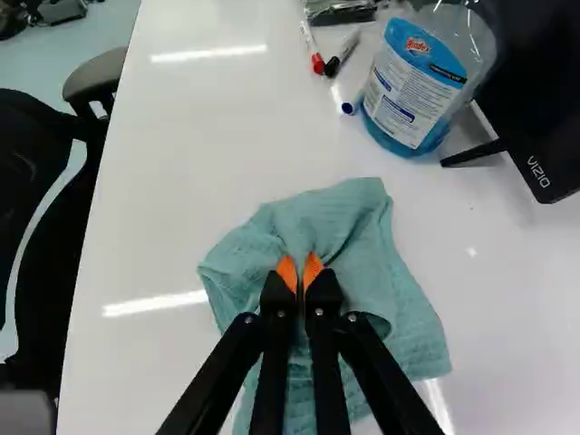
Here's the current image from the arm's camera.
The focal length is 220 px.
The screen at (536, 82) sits 0.183 m from the camera.
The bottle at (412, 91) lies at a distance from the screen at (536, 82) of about 0.106 m.
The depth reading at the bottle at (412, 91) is 0.201 m.
